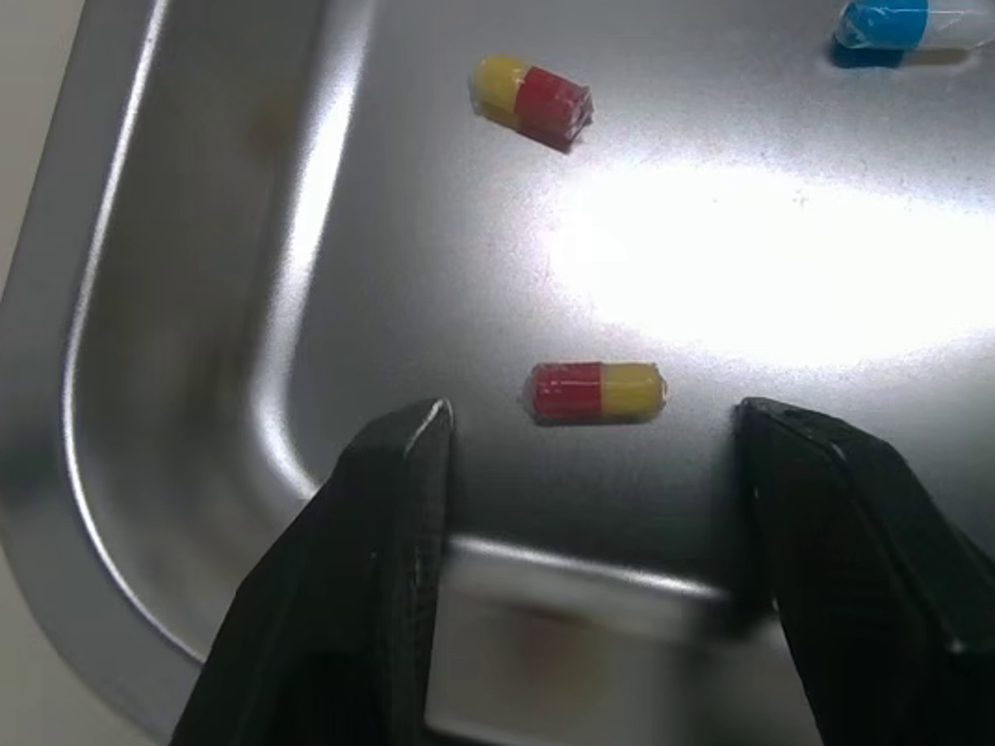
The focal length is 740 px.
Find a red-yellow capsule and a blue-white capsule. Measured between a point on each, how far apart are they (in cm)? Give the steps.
Red-yellow capsule: at (567, 392), depth ≈ 10.0 cm
Blue-white capsule: at (877, 21), depth ≈ 10.2 cm
Difference in the image plane ≈ 6.8 cm
Depth difference = 10.2 − 10.0 = 0.2 cm
Distance = √(difference in the image plane² + depth difference²) = √(6.8² + 0.2²) = 6.8 cm
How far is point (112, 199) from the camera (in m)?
0.090
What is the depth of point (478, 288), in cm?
10.8
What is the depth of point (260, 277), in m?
0.108
